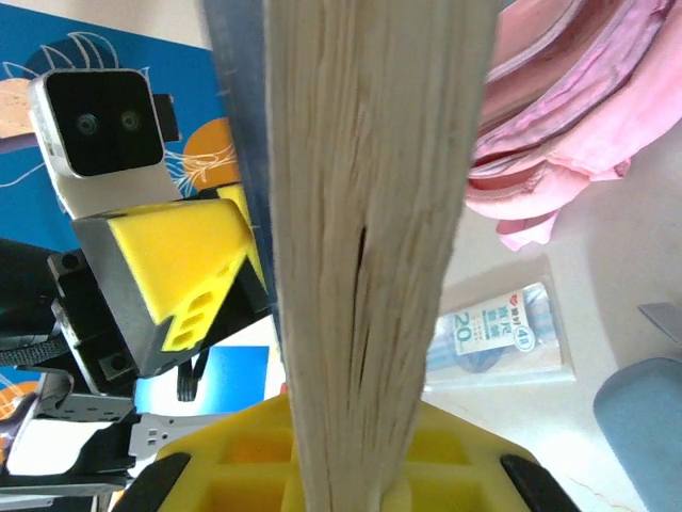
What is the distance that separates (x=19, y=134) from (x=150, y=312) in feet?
2.075

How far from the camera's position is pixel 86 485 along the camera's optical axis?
16.90 inches

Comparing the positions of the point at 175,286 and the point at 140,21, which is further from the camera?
the point at 140,21

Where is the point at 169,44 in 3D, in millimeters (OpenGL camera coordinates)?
(-285, 357, -700)

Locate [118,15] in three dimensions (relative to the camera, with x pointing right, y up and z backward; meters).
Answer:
(-0.354, 0.387, -0.667)

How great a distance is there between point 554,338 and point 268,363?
61.4 centimetres

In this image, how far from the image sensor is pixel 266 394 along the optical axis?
0.854m

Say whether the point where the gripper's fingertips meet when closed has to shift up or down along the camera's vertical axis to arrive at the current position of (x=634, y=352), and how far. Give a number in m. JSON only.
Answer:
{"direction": "down", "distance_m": 0.032}

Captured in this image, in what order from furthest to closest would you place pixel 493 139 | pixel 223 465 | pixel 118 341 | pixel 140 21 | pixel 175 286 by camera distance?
1. pixel 140 21
2. pixel 493 139
3. pixel 118 341
4. pixel 175 286
5. pixel 223 465

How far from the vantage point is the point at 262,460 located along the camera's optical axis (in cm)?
7.1

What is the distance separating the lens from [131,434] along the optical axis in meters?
0.465

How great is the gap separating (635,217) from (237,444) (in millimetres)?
322

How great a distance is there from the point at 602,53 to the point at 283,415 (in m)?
0.274

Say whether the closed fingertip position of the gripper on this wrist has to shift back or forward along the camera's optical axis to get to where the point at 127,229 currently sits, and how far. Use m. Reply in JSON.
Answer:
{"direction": "forward", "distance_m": 0.021}

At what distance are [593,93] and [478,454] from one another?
0.270 metres

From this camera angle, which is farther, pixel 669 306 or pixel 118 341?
pixel 669 306

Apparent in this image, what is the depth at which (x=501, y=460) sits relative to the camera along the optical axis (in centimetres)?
6.2

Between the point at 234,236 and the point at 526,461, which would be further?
the point at 234,236

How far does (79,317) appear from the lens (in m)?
0.160

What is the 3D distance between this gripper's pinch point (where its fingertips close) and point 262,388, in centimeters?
80.7

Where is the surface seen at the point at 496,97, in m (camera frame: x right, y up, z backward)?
(0.133, 0.134, -0.351)

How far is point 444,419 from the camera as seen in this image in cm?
7.4

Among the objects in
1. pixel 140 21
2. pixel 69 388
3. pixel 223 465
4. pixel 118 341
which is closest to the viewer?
pixel 223 465

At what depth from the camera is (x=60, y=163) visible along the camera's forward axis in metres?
0.171

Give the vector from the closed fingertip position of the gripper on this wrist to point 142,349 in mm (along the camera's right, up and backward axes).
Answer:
(-63, 4, -37)

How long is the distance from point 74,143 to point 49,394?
7.22 inches

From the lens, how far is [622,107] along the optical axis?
0.828 ft
